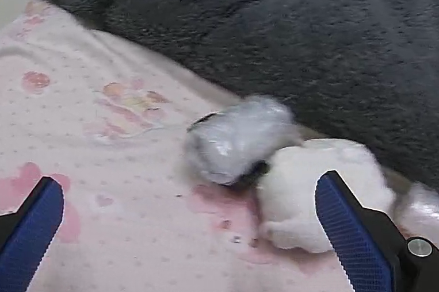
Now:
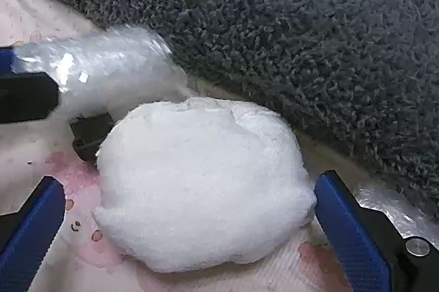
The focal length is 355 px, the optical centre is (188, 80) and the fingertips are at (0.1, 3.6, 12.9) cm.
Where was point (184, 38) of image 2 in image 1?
[303, 98]
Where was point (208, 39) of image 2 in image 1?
[325, 101]
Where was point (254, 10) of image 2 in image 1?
[365, 87]
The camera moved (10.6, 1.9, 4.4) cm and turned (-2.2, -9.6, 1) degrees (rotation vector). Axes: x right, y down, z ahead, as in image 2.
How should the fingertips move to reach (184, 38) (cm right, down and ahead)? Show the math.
Same point in image 1: (303, 98)
Lens distortion: small
With the camera's turn undone = (303, 98) rotated by (2.2, 9.6, -1) degrees = (373, 82)
Parallax in x = 373 - 184 = 189 px
Pixels from centre = 373 - 188 = 185 px
Depth = (focal length · move right - pixels from centre · move ahead) / parallax = (355 · 10.6 - 185 · 4.4) / 189 = (3763 - 814) / 189 = 2949 / 189 = 15.6 cm
Right of the camera = (x - centre x) · depth / focal length = (184 - 188) · 15.6 / 355 = -0.2 cm
Down from the camera = (y - centre y) · depth / focal length = (38 - 80) · 15.6 / 355 = -1.8 cm
From the fingertips = (right, down, depth) - fingertips = (-0.2, -1.8, 15.6) - (0.1, 3.6, 12.9) = (-0.3, -5.4, 2.7) cm
Between the fingers? no
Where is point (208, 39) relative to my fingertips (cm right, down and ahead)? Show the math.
Same point in image 1: (325, 101)
Lens distortion: small
With the camera's turn undone = (325, 101) rotated by (2.2, 9.6, -1) degrees = (399, 85)
Parallax in x = 399 - 208 = 191 px
Pixels from centre = 399 - 188 = 211 px
Depth = (focal length · move right - pixels from centre · move ahead) / parallax = (355 · 10.6 - 211 · 4.4) / 191 = (3763 - 928.4) / 191 = 2834.6 / 191 = 14.8 cm
Right of the camera = (x - centre x) · depth / focal length = (208 - 188) · 14.8 / 355 = 0.8 cm
Down from the camera = (y - centre y) · depth / focal length = (39 - 80) · 14.8 / 355 = -1.7 cm
From the fingertips = (right, down, depth) - fingertips = (0.8, -1.7, 14.8) - (0.1, 3.6, 12.9) = (0.7, -5.3, 1.9) cm
Between the fingers? no
